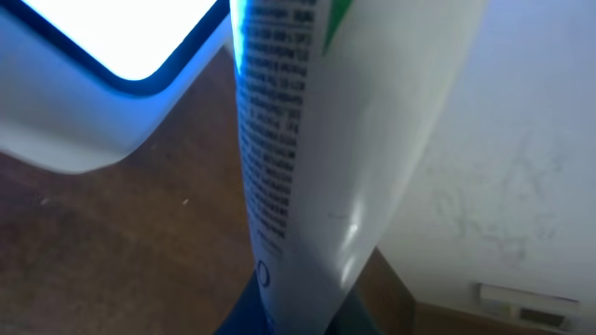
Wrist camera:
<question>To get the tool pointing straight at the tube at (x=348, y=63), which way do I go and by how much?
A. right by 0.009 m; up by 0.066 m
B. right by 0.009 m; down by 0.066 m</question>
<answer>A</answer>
